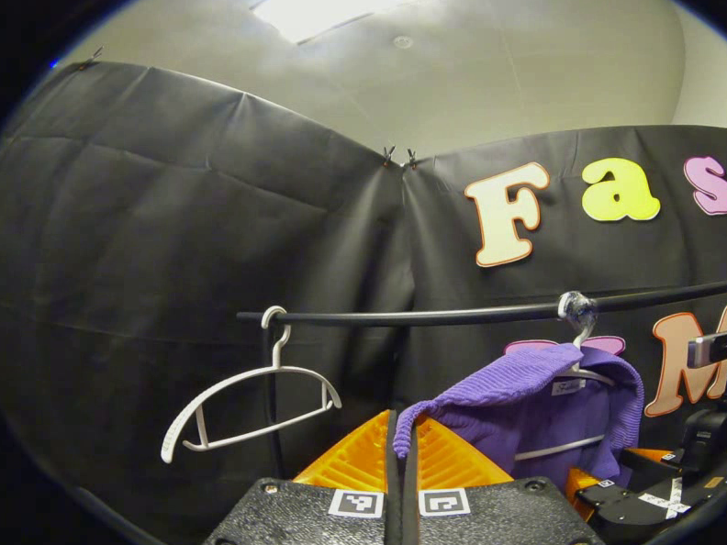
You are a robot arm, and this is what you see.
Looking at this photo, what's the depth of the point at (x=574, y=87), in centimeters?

87 centimeters

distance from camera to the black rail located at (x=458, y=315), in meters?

0.28 meters

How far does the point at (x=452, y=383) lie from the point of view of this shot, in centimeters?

73 centimeters

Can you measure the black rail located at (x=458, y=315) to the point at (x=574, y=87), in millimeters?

1518 millimeters

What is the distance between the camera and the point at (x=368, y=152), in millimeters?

922 millimeters

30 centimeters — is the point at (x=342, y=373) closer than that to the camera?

no

